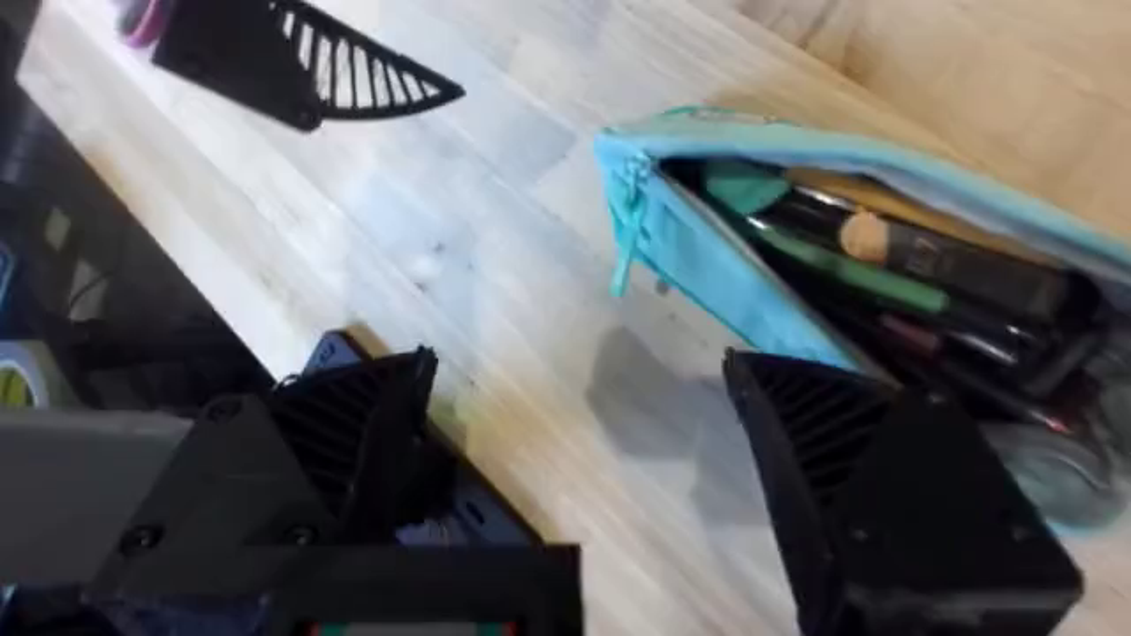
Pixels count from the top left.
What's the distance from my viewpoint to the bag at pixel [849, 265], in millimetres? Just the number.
274

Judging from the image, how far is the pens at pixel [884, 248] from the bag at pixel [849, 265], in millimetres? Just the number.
15

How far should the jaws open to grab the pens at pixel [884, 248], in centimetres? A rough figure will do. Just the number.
2

